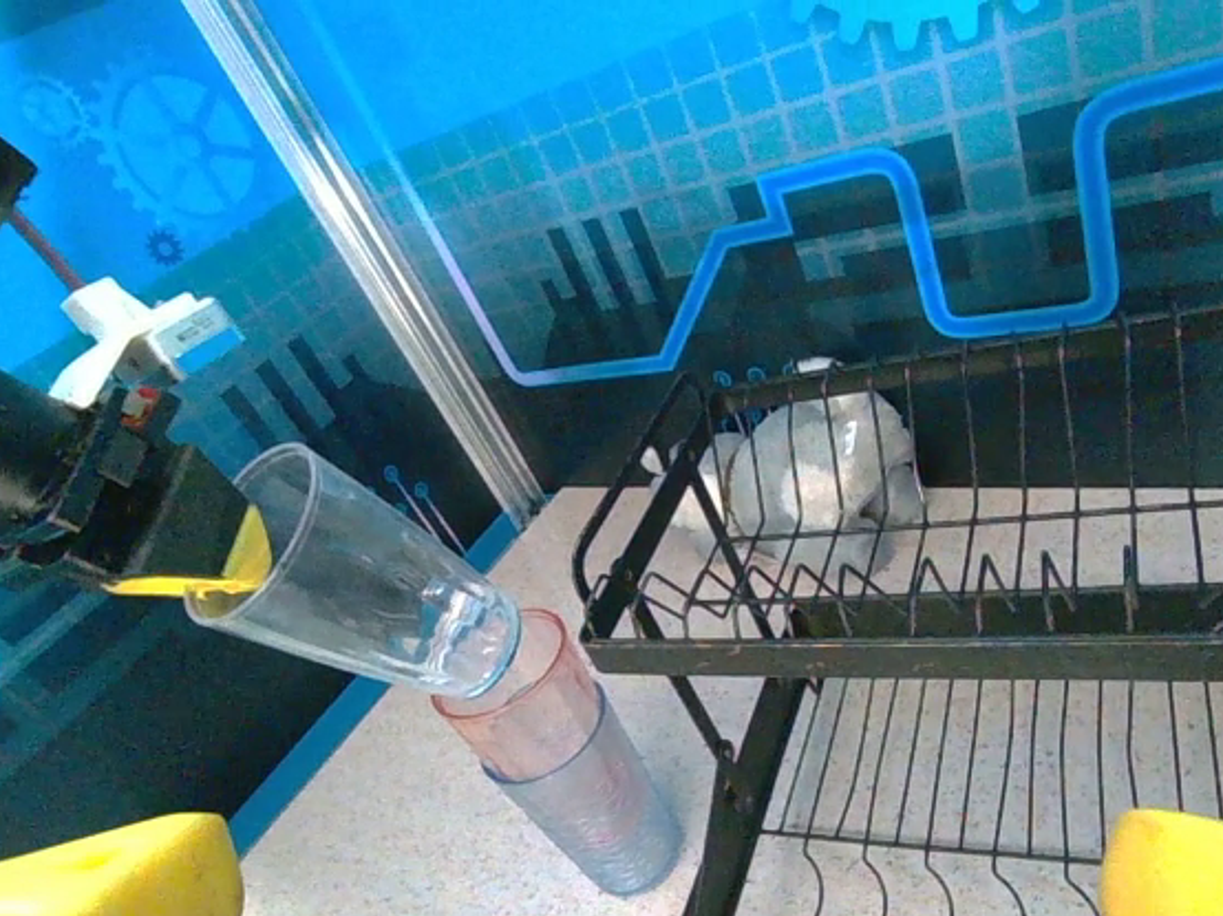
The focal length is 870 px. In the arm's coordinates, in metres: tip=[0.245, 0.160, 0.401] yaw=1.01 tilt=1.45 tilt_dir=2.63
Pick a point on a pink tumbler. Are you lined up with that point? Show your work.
Pink tumbler: pixel (524, 711)
Spot straight below the gripper: below the picture
Error right in the picture ≈ -0.161 m
Error up in the picture ≈ 0.269 m
Picture right, in the arm's axes = (cos(yaw), sin(yaw)) = (cos(1.01), sin(1.01)) = (0.532, 0.847)
Picture up, in the arm's axes = (-sin(yaw), cos(yaw)) = (-0.847, 0.532)
Move = error right · picture right + error up · picture up = -0.161 · (0.532, 0.847) + 0.269 · (-0.847, 0.532) = (-0.313, 0.007) m
Target = tip + move = (0.245, 0.160) + (-0.313, 0.007) = (-0.068, 0.167) m
Distance to move = √((-0.313)² + 0.007²) = 0.313 m
Lined up (within 0.02 m)? 0.313 ≥ 0.02, so no
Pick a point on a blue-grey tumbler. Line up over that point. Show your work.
Blue-grey tumbler: pixel (614, 813)
Spot straight below the gripper: below the picture
Error right in the picture ≈ -0.155 m
Error up in the picture ≈ 0.277 m
Picture right, in the arm's axes = (cos(yaw), sin(yaw)) = (cos(1.01), sin(1.01)) = (0.532, 0.847)
Picture up, in the arm's axes = (-sin(yaw), cos(yaw)) = (-0.847, 0.532)
Move = error right · picture right + error up · picture up = -0.155 · (0.532, 0.847) + 0.277 · (-0.847, 0.532) = (-0.317, 0.016) m
Target = tip + move = (0.245, 0.160) + (-0.317, 0.016) = (-0.072, 0.176) m
Distance to move = √((-0.317)² + 0.016²) = 0.317 m
Lined up before the move (within 0.02 m)? 0.317 ≥ 0.02, so no
